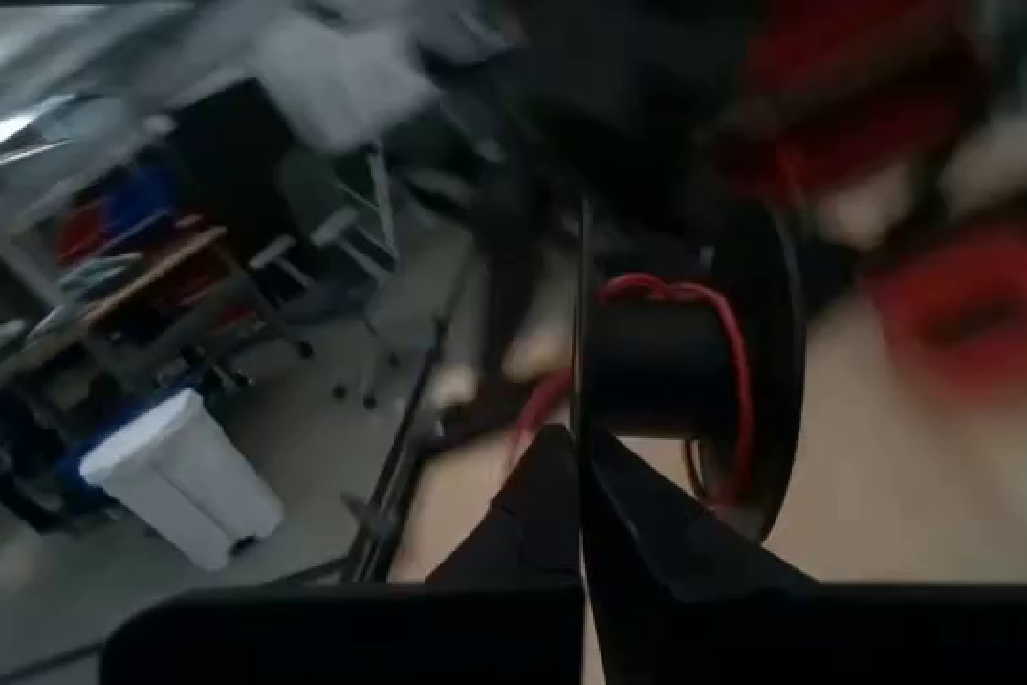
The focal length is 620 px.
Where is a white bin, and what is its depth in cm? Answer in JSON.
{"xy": [169, 465], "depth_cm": 216.6}
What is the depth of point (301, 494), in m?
2.548
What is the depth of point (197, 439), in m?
2.227
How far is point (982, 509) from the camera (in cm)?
34.7
